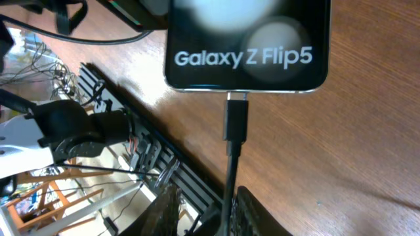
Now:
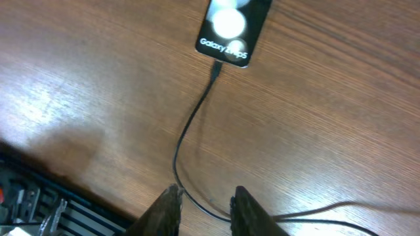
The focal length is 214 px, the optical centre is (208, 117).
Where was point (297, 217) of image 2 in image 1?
out of view
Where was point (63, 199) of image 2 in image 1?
[177, 160]
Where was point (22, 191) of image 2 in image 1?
[149, 144]
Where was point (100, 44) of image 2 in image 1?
hidden
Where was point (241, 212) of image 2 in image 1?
on the gripper
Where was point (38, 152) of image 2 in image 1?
[161, 115]
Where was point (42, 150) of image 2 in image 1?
[165, 115]
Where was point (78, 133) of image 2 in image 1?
[197, 105]
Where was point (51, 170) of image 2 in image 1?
[169, 132]
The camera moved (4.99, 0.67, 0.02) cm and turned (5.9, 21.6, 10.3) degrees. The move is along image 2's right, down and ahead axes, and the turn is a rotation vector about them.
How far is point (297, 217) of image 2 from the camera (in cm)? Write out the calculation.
Same point in image 1: out of view, so can't triangulate
Estimated depth ≈ 27.8 cm
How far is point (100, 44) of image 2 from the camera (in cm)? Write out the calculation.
Same point in image 1: hidden, so can't triangulate
Estimated depth ≈ 29.4 cm
